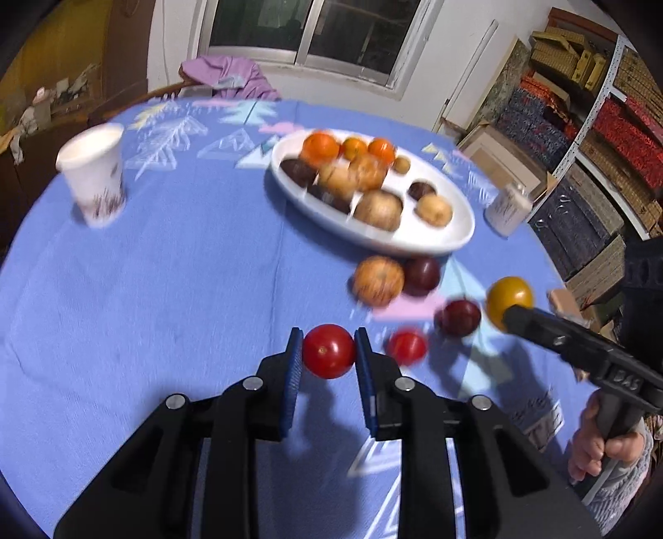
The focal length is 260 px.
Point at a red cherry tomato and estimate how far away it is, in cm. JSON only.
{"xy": [327, 352], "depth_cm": 10.9}
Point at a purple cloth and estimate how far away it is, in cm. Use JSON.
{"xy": [235, 77], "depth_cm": 72.4}
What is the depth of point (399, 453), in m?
0.140
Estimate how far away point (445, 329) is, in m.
0.208
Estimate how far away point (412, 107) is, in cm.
119.8
